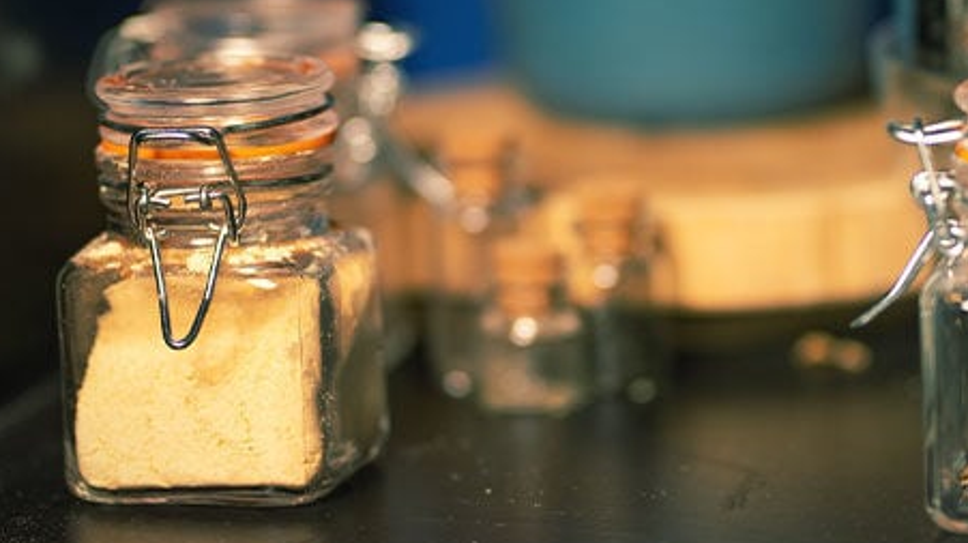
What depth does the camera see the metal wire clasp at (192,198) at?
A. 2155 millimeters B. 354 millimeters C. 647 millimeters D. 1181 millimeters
C
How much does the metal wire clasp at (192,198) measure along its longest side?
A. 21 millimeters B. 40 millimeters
B
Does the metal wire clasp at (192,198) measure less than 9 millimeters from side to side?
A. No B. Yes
A
